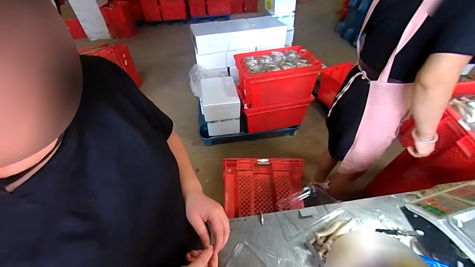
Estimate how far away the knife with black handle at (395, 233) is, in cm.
60.9
